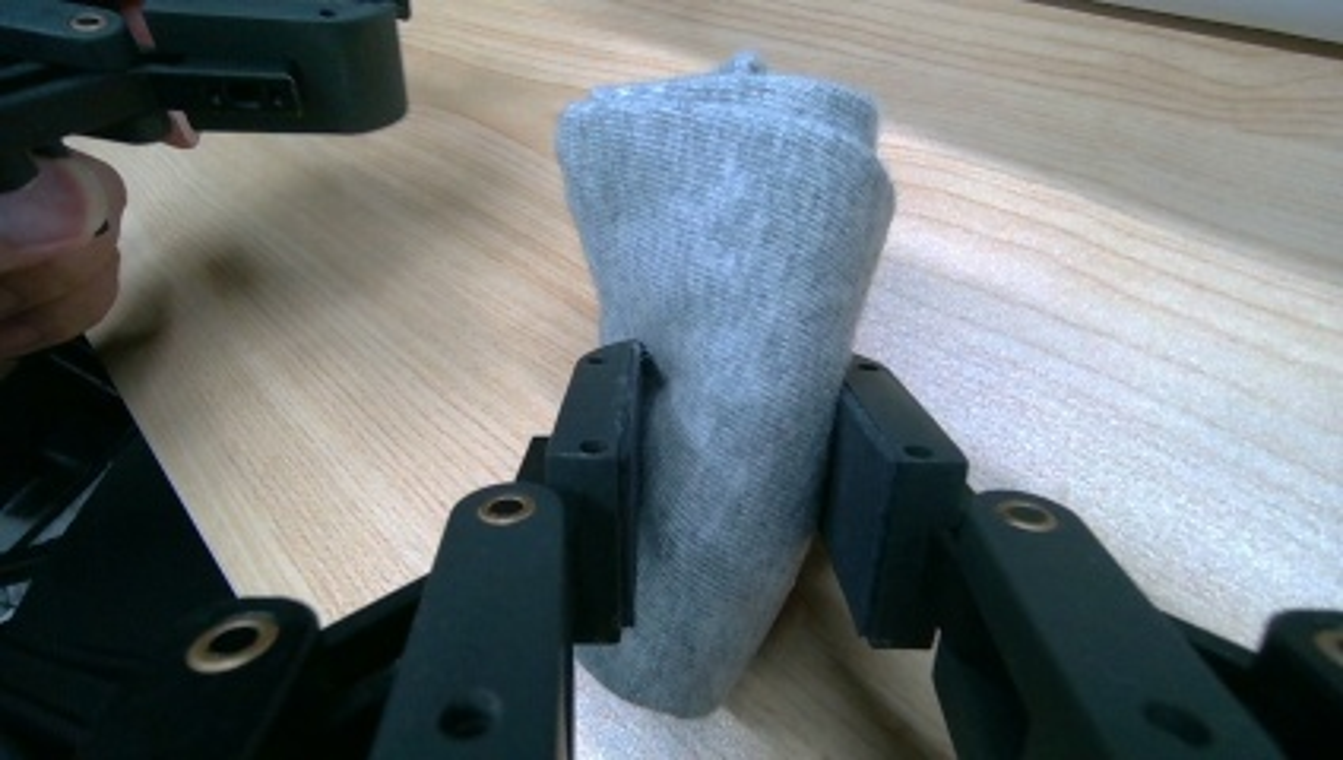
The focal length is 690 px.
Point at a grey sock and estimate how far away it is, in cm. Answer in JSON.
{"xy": [723, 175], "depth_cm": 7.6}
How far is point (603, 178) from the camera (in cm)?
8.5
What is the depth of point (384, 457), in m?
0.151
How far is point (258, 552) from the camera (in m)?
0.150
